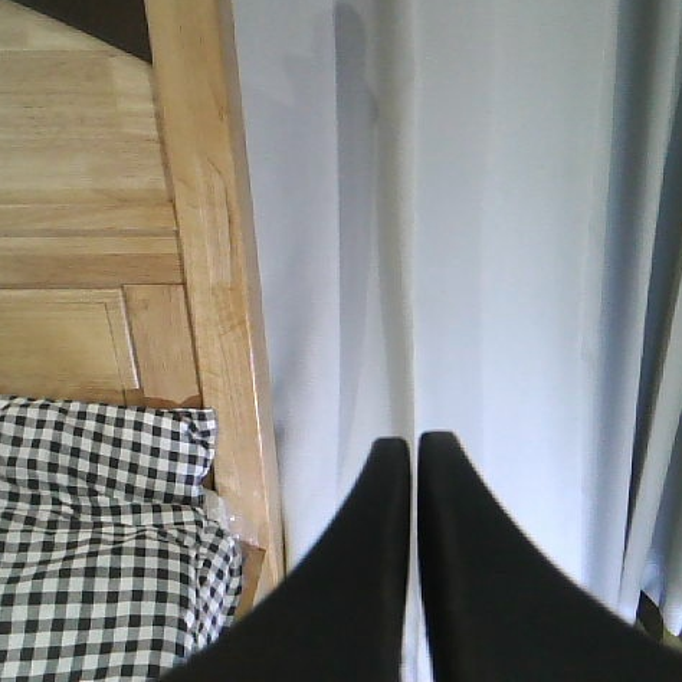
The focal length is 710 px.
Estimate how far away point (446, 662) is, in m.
0.079
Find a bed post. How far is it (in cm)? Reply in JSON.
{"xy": [190, 23], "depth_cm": 62.4}
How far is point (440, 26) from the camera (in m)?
0.737
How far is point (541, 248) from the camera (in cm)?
82.2
